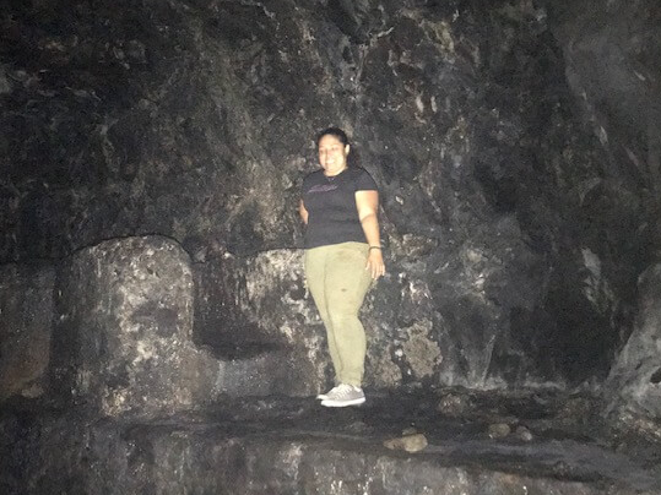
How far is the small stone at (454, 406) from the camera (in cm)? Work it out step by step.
Endpoints: (437, 405), (471, 405)
Actual size ≈ 21.4 cm
Apparent size = 471 − 437 = 34 px
Focal length ≈ 630 px
Distance = focal length × actual size ÷ apparent size = 630 × 21.4 ÷ 34 = 396.5 cm
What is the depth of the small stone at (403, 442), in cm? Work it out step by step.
Endpoints: (385, 446), (427, 438)
Actual size ≈ 22.0 cm
Apparent size = √((427 − 385)² + (446 − 438)²) = 43 px
Distance = focal length × actual size ÷ apparent size = 630 × 22.0 ÷ 43 = 322.3 cm
